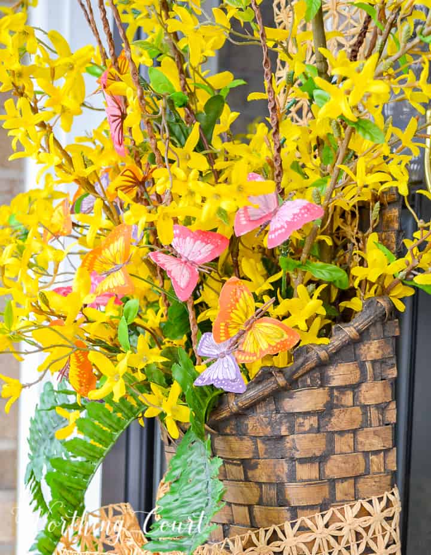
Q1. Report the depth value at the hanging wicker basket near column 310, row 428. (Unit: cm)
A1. 81.4 centimeters

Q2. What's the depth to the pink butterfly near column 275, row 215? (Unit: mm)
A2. 768 millimeters

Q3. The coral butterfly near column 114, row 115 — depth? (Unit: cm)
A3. 81.7 centimeters

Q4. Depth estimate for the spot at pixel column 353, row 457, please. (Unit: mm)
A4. 825 millimeters

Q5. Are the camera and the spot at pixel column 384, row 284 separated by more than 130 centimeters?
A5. no

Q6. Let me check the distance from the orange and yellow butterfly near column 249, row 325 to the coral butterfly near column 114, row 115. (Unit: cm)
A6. 22.9 centimeters

